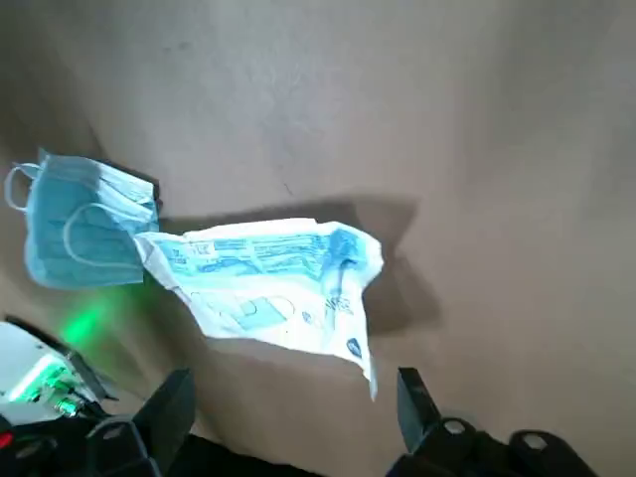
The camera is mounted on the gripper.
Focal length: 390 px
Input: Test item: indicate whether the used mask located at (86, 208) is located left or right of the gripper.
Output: left
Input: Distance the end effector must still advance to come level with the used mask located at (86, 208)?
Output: 16.4 centimetres
